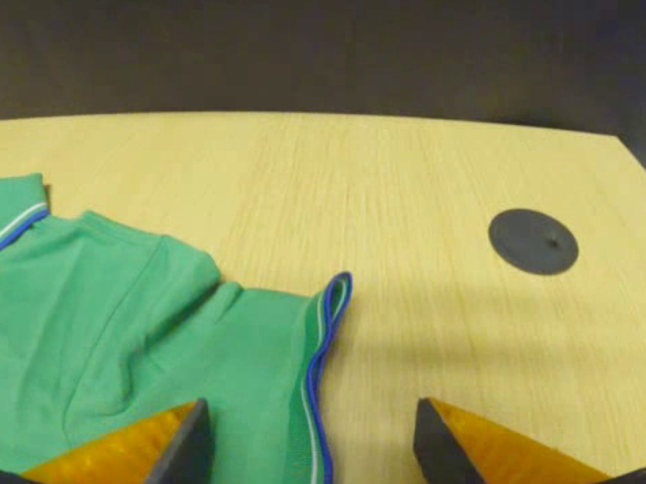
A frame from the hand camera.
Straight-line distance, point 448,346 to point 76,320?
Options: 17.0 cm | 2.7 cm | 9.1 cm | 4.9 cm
17.0 cm

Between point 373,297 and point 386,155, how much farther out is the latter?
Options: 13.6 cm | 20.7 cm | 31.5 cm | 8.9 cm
8.9 cm

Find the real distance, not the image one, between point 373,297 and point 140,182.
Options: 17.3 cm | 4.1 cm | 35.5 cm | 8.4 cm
17.3 cm

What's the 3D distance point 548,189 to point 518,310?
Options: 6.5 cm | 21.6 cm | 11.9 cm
11.9 cm

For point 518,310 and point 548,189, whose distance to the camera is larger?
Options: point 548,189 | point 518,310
point 548,189

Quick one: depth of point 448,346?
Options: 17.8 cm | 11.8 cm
17.8 cm

